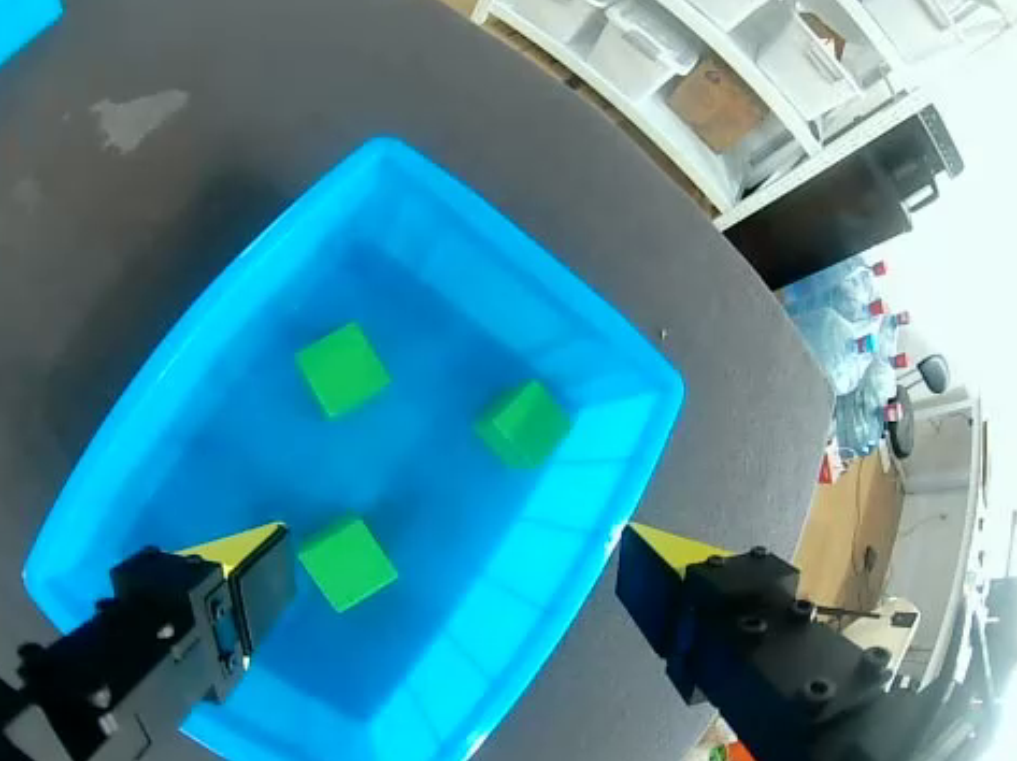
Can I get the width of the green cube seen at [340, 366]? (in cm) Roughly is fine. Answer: 3 cm
